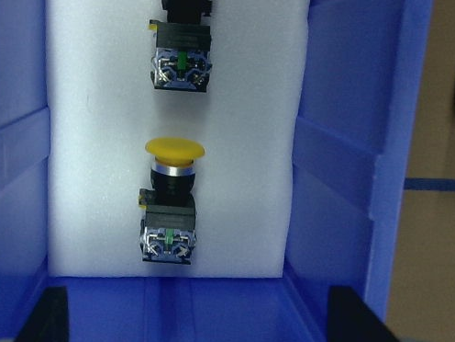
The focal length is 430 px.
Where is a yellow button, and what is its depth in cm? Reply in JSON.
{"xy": [172, 151], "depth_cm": 26.6}
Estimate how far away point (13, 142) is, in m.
0.224
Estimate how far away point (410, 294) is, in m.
0.356
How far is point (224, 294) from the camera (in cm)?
29.6
